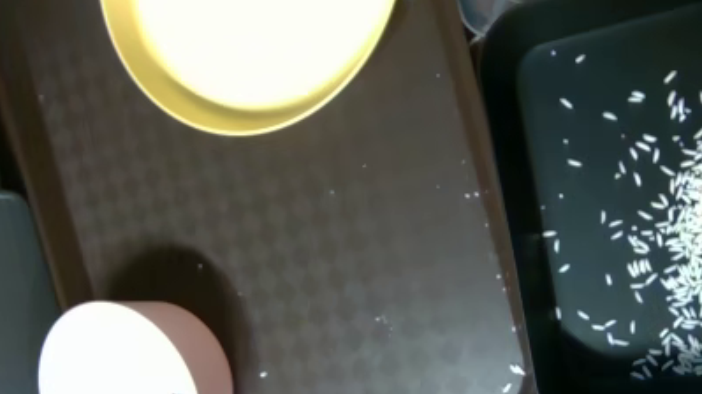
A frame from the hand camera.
What distance separates the surface at x=351, y=338 from the camera? Report lengths in centimeters. Return JSON. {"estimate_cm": 31.8}
What distance separates the surface at x=562, y=157 from the camera? Report lengths in centimeters. Return JSON. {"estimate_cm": 26.4}
What distance separates the surface at x=523, y=36 from the camera? Report lengths in centimeters. Return JSON. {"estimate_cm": 26.5}
What distance separates the surface at x=454, y=97 from the camera? Report lengths in centimeters. Return JSON. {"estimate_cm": 28.4}
